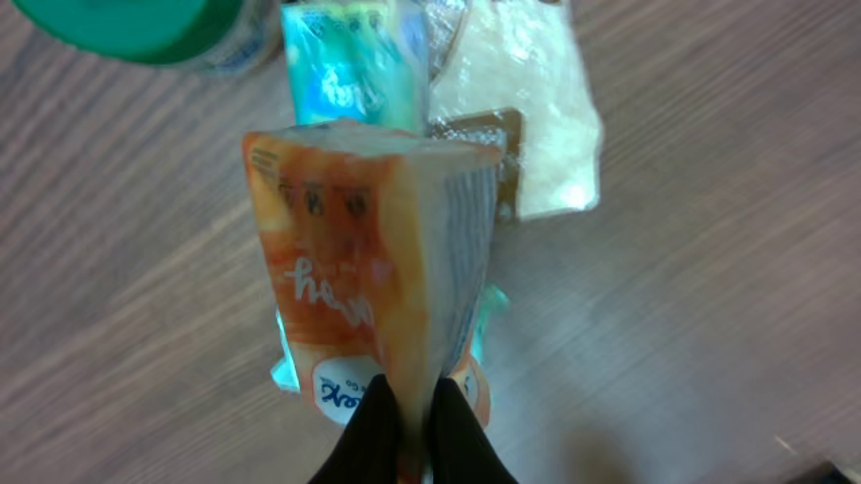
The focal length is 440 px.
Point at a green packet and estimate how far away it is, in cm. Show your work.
Location: (357, 41)
Edge pixels: (288, 69), (425, 66)
Span in the image = sqrt((425 - 288)^2 + (69 - 66)^2) = 137 px
Physical span ≈ 5.2 cm
Distance = focal length * physical span / span in the image = 440 * 5.2 / 137 = 16.7 cm
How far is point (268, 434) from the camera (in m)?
0.266
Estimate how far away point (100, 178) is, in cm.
22.0
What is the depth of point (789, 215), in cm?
24.4
